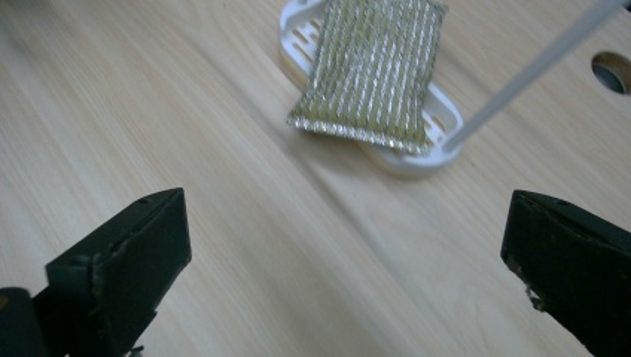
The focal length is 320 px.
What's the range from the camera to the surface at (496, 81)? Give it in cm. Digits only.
27.7
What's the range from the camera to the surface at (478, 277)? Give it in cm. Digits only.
21.4
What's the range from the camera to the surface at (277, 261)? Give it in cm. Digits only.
20.4
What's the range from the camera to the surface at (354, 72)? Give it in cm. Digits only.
22.1
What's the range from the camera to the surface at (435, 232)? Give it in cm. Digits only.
22.2
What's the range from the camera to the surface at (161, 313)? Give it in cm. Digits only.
18.7
